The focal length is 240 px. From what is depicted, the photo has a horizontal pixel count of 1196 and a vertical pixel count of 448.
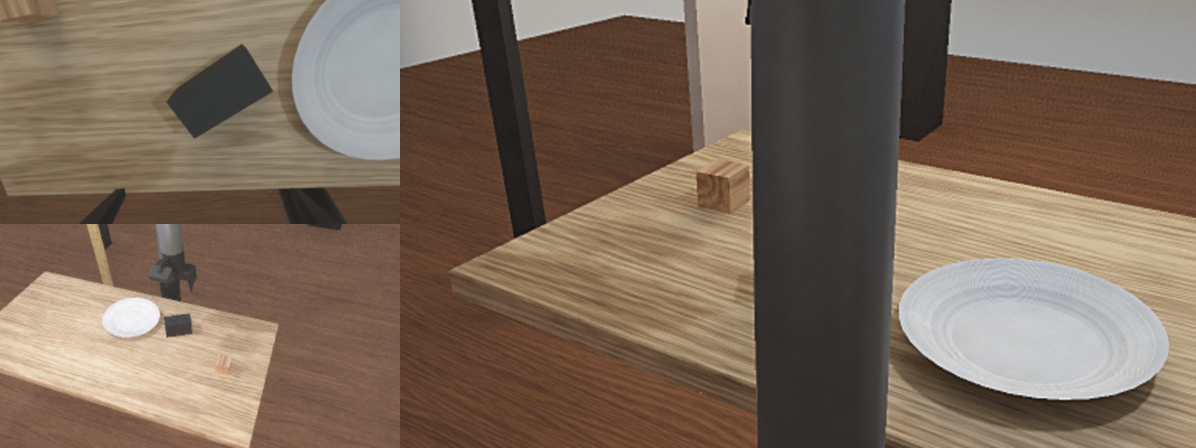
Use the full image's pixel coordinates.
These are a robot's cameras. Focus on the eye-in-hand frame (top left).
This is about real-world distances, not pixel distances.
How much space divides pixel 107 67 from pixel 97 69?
1.3cm

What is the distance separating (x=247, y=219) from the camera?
1445mm

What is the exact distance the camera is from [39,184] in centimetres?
36.4

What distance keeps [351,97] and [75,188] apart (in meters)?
0.393

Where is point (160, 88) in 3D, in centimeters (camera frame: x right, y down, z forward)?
(-4.9, -3.0, 29.6)

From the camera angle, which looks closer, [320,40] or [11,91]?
[320,40]

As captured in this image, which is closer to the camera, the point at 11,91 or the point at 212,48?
the point at 212,48

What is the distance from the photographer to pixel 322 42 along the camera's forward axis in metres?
0.250

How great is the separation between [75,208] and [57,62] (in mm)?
1536

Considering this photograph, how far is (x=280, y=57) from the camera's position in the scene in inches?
10.65

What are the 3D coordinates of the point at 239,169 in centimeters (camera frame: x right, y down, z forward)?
(5.4, 7.9, 32.5)

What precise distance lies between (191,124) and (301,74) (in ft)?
0.425

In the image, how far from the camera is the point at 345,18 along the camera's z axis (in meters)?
0.243

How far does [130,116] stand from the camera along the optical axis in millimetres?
313

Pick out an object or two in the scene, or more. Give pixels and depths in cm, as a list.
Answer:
- plate (362, 73): 26.4 cm
- block (219, 92): 23.0 cm

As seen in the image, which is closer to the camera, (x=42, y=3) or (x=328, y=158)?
(x=42, y=3)

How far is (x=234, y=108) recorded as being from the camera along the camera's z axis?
23.4 centimetres

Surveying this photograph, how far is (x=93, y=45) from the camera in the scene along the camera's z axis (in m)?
0.286
